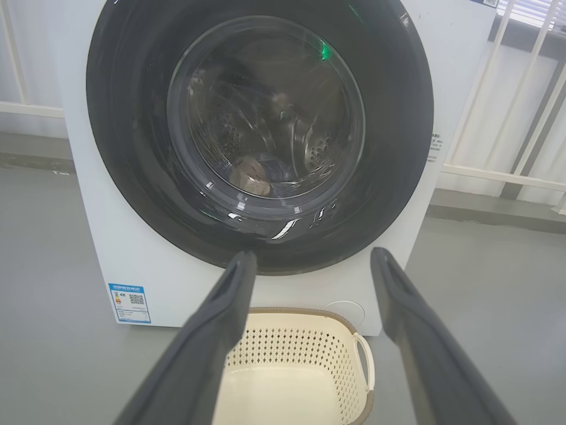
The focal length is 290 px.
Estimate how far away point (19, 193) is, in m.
0.943
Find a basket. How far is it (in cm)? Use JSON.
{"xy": [293, 378], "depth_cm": 55.8}
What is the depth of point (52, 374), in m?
0.498
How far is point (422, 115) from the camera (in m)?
0.381
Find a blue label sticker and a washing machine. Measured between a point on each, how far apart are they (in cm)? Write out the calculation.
Blue label sticker: pixel (128, 296), depth ≈ 54.9 cm
Washing machine: pixel (262, 111), depth ≈ 44.7 cm
Offset in the image plane ≈ 42.6 cm
Depth offset = 54.9 − 44.7 = 10.2 cm
Distance = √(offset in the image plane² + depth offset²) = √(42.6² + 10.2²) = 43.8 cm
